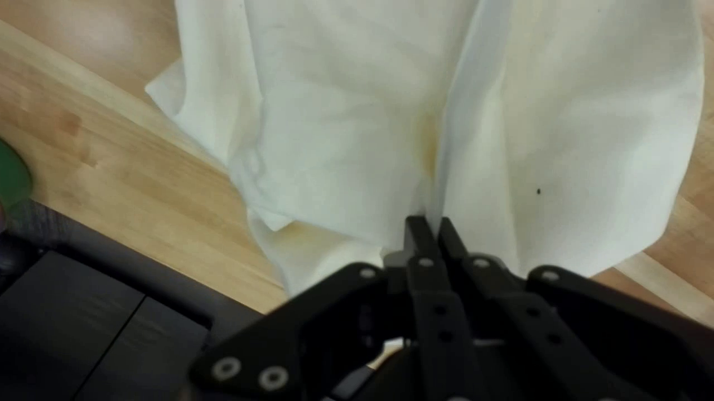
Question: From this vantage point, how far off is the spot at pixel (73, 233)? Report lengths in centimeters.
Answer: 200.2 centimeters.

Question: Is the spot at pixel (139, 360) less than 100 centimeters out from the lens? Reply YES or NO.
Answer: NO.

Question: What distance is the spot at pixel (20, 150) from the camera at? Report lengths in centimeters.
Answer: 39.3 centimeters.

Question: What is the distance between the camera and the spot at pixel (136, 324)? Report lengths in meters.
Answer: 2.046 meters.

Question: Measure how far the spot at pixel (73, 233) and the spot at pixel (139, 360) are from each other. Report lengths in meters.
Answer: 0.700 meters.

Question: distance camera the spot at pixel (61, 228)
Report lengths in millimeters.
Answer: 1994 millimeters.

